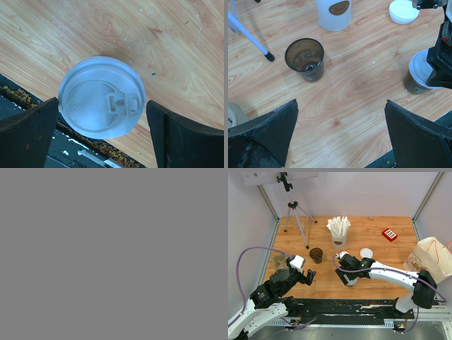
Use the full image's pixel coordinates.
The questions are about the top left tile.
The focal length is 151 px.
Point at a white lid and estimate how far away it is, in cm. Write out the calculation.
Position in the image: (101, 96)
Opposite edges: (58, 97), (145, 97)
Size in pixels = 145 − 58 = 87 px
Actual size ≈ 8.6 cm
Depth = focal length × actual size / size in pixels = 151 × 8.6 / 87 = 14.9 cm
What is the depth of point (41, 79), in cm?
24.3
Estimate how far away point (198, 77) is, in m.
0.249
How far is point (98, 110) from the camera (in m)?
0.147
